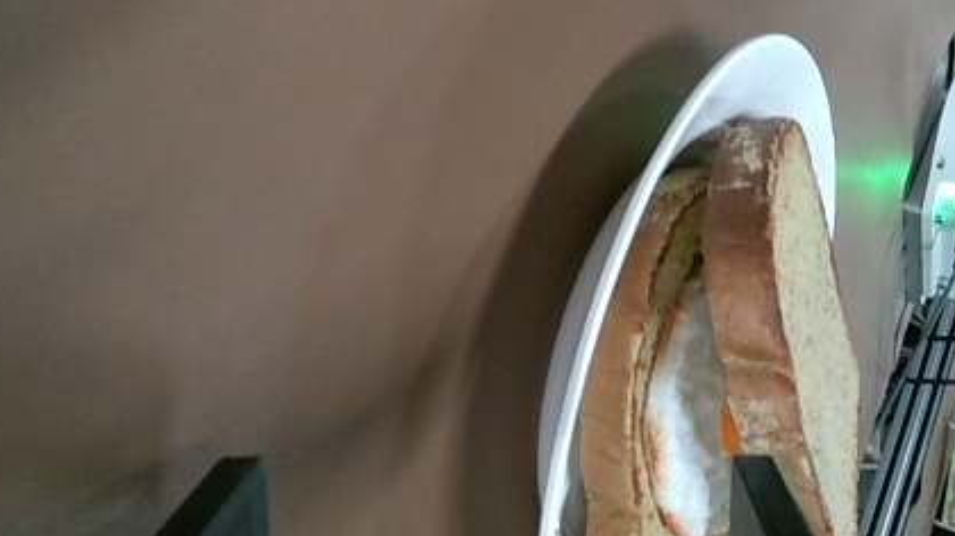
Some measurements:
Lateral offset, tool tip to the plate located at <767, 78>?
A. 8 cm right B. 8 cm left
A. 8 cm right

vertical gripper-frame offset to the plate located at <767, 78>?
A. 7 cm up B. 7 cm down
A. 7 cm up

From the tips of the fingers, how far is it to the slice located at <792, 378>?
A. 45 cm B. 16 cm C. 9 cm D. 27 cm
C. 9 cm

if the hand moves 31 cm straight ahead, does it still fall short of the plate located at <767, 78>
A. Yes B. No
B. No

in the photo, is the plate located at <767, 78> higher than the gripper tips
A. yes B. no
A. yes

